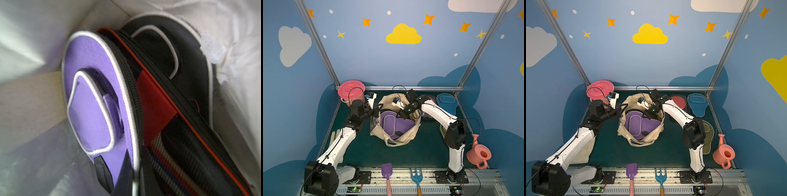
Q: The spot at (133,119) — depth, in centimeters?
A: 7.4 centimeters.
Q: Kindly provide the distance between the spot at (107,107) and the spot at (141,81). [centimeters]
A: 4.3 centimeters.
Q: Report the depth value at the spot at (114,45). [centimeters]
A: 9.1 centimeters.
